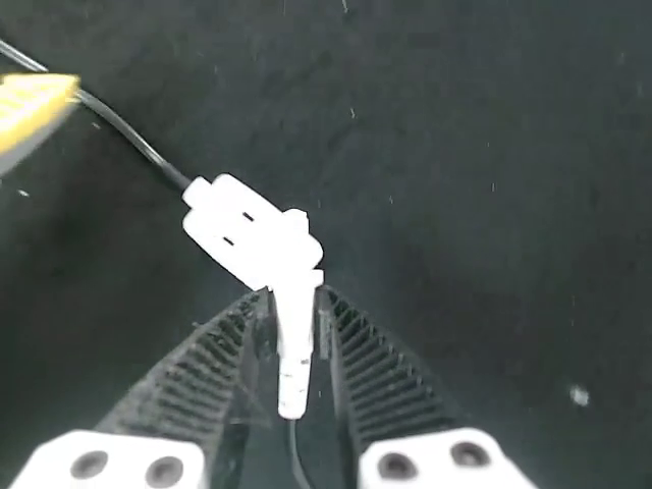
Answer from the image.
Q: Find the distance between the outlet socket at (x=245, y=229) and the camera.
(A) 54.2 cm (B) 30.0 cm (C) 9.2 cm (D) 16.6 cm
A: D
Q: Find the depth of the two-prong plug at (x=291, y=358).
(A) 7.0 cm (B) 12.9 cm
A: B
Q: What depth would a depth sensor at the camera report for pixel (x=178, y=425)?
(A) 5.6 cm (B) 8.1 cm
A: B
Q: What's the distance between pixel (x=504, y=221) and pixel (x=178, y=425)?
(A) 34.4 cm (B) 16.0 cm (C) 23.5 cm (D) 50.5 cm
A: B
